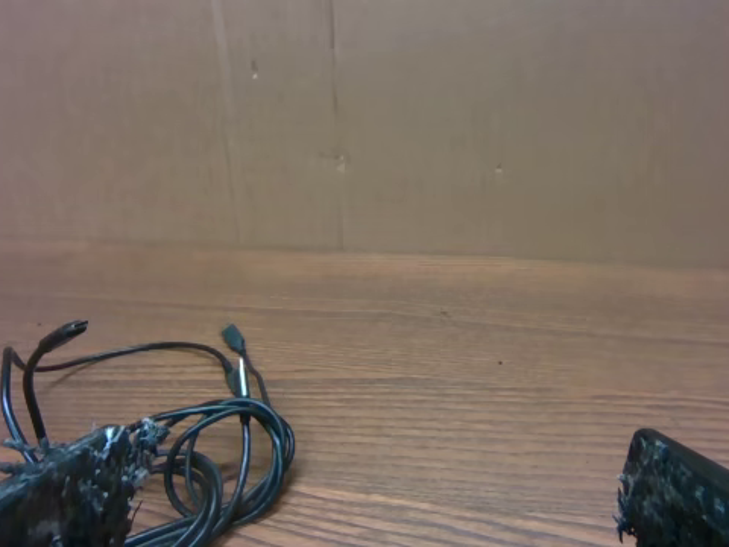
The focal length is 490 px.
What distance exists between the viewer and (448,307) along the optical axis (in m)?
0.504

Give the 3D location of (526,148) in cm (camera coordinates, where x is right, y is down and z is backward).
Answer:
(18.4, -14.3, -55.2)

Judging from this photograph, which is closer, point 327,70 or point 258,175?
point 327,70

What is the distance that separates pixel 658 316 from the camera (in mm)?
462

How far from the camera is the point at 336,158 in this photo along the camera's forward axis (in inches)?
23.90

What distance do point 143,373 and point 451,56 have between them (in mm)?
441

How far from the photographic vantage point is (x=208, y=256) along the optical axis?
2.166 feet

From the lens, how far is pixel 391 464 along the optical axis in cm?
32.5

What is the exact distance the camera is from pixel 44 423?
1.254 feet

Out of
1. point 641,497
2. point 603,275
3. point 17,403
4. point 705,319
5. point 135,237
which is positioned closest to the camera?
point 641,497

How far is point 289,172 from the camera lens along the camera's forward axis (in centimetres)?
62.8

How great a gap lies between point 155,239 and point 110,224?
2.82 inches

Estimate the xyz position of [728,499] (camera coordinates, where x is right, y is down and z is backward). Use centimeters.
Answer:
(5.1, 3.2, -6.6)

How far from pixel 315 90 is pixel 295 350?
0.311 metres

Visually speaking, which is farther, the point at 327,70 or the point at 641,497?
the point at 327,70

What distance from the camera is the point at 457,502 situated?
0.965 feet

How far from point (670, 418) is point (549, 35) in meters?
0.387
